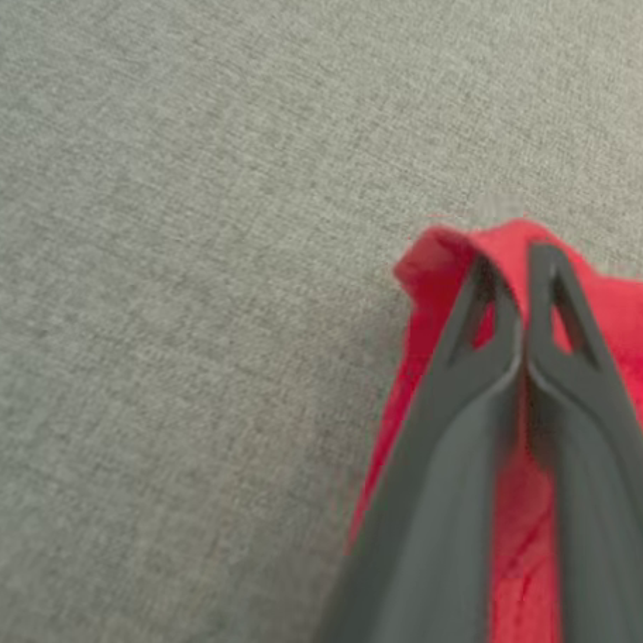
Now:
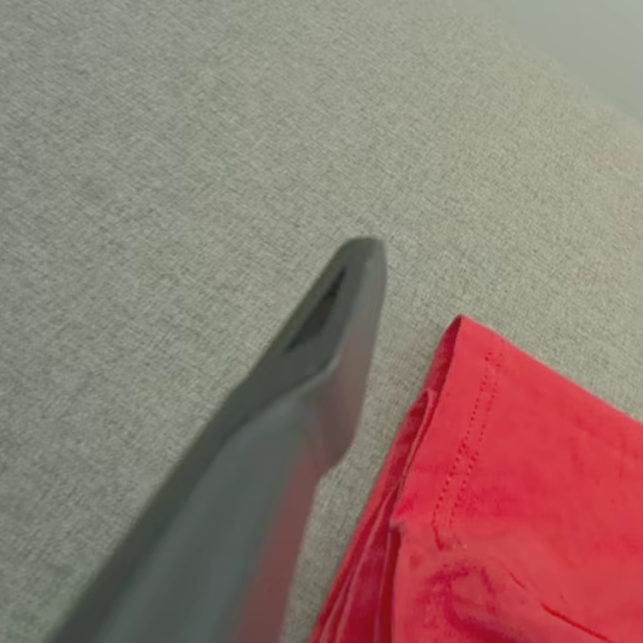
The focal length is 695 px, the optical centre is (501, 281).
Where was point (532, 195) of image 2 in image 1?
[516, 132]
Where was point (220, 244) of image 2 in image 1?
out of view
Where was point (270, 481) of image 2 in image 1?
on the gripper
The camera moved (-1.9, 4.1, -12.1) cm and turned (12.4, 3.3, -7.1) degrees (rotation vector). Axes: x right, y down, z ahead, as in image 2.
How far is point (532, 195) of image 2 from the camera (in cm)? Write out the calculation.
In image 1: (516, 132)
Lens distortion: small
Corrected for the turn = (516, 132) rotated by (-12.4, -3.3, 7.1) degrees = (485, 285)
Shift in y = 285 - 195 = 90 px
Pixels from centre = 285 - 281 = 4 px
Depth = (focal length * move down - pixels from centre * move ahead) / shift = (695 * 4.1 - 4 * (-12.1)) / 90 = (2849.5 - (-48.4)) / 90 = 2897.9 / 90 = 32.2 cm
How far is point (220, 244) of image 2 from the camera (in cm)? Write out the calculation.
In image 1: out of view, so can't triangulate
Estimated depth ~ 20.9 cm
